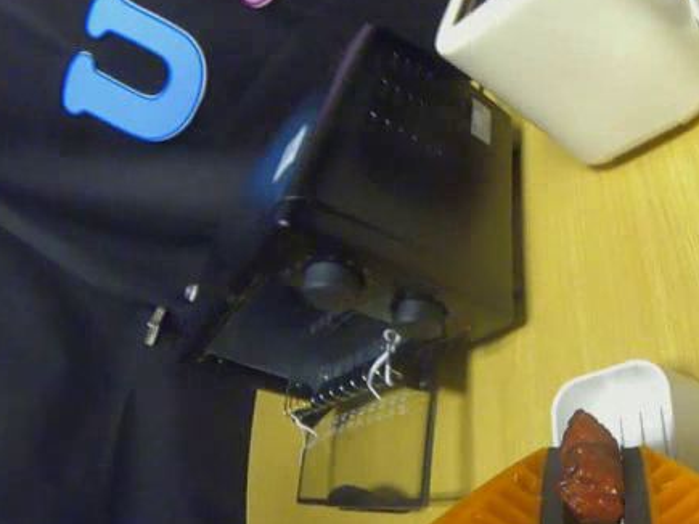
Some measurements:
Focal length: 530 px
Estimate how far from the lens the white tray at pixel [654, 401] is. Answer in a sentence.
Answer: The depth of the white tray at pixel [654, 401] is 20.3 cm.
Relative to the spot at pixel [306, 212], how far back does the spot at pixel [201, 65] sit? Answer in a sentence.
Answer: Subtracting the depth of the spot at pixel [306, 212] from that of the spot at pixel [201, 65] gives 55.2 cm.
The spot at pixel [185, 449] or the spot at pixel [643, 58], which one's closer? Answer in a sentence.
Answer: Of the spot at pixel [643, 58] and the spot at pixel [185, 449], the camera is closer to the spot at pixel [643, 58].
